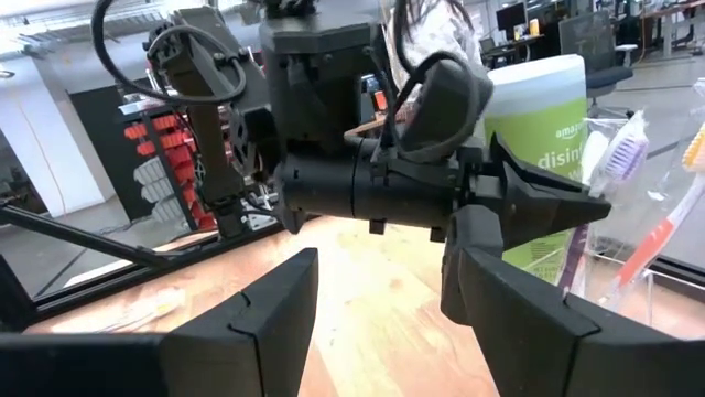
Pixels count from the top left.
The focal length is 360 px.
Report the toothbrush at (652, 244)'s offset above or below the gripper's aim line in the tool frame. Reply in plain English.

For the arm to point straight at the toothbrush at (652, 244), its up/down shift in gripper coordinates is 4.6 centimetres down.

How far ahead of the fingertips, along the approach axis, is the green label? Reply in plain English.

Counting only the direction the gripper points, the green label is ahead of the jaw tips by 18.9 centimetres.

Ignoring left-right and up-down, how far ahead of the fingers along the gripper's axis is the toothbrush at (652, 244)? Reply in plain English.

The forward distance from the fingertips along the gripper's pointing direction to the toothbrush at (652, 244) is 9.9 centimetres.

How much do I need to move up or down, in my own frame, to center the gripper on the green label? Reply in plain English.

From the hand camera's perspective, the green label is offset from the gripper centerline by 0.5 centimetres up.

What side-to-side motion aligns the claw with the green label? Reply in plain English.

The off-center distance of the green label from the gripper centerline is 14.2 centimetres to the right.

